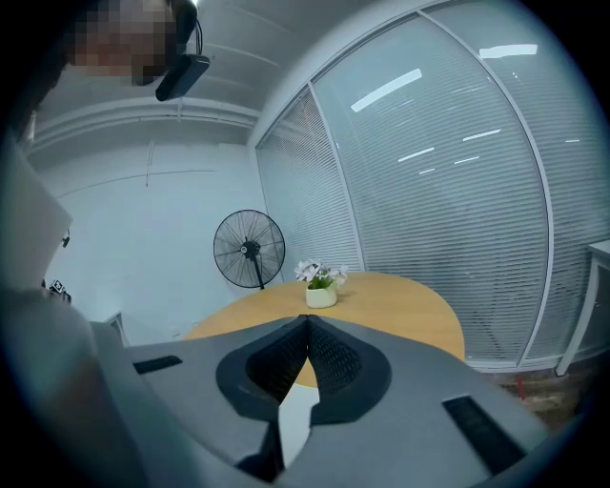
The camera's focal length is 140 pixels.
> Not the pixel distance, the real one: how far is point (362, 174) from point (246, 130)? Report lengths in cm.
203.6
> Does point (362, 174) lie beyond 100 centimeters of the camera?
no
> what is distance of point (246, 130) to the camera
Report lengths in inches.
69.0
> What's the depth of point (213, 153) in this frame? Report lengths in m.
1.522
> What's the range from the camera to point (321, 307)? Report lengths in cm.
52.3
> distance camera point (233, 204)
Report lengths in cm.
161.1
